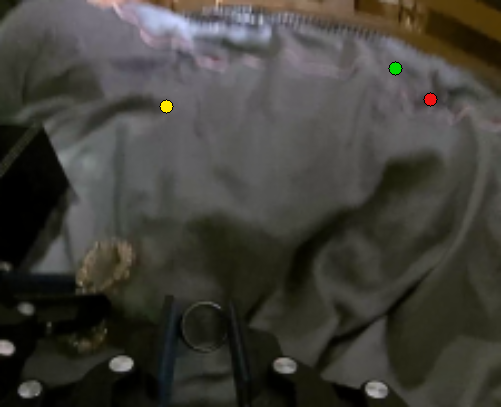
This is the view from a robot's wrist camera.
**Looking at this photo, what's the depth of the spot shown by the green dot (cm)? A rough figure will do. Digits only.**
34

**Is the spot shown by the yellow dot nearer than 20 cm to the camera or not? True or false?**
False.

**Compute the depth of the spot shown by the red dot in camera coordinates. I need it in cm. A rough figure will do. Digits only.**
32

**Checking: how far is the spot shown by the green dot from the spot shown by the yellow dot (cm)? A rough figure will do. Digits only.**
29

